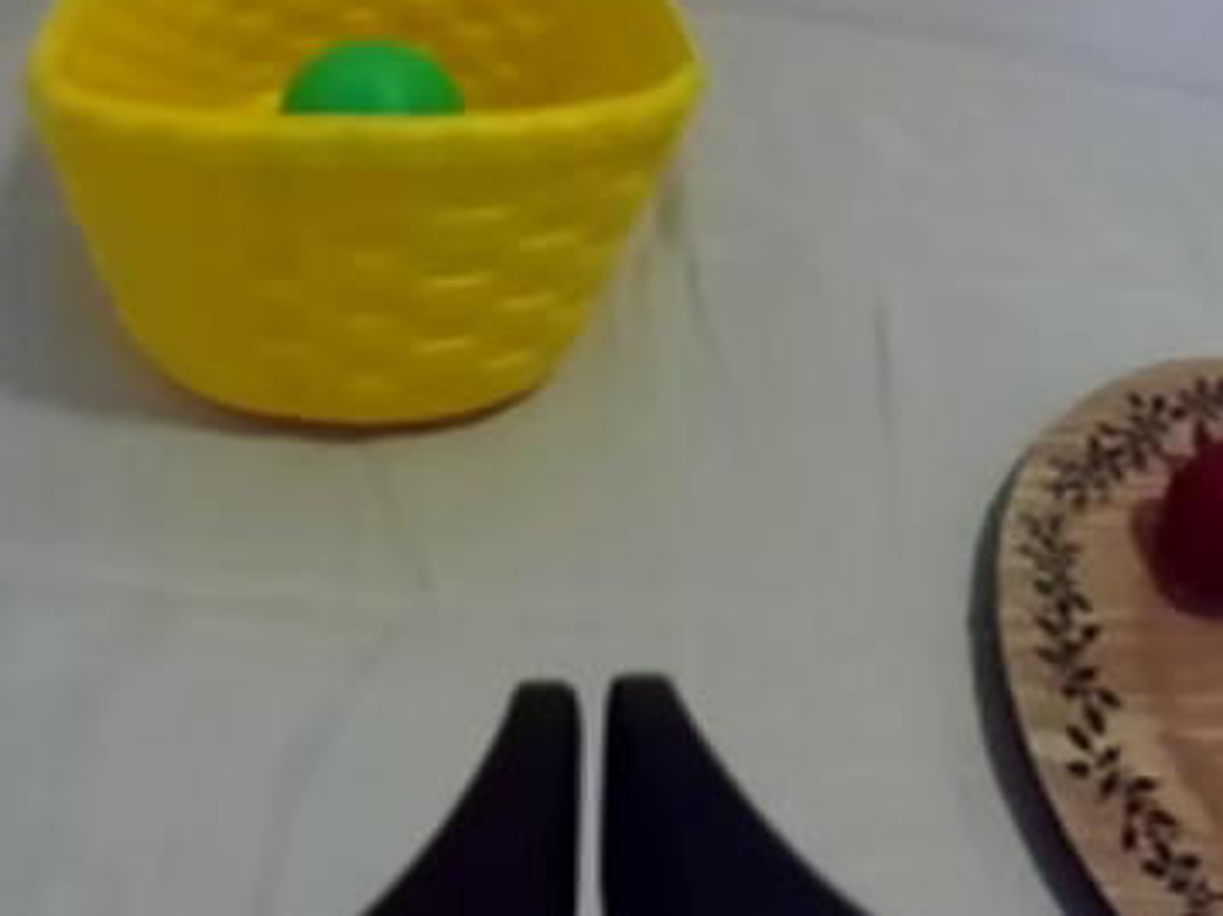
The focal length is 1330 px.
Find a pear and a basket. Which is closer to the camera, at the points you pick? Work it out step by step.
Pear: pixel (374, 76), depth ≈ 43.5 cm
Basket: pixel (356, 223), depth ≈ 33.3 cm
Depths: 33.3 < 43.5
Answer: basket
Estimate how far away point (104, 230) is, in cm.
35.2
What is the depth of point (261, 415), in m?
0.420
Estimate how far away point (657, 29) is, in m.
0.379
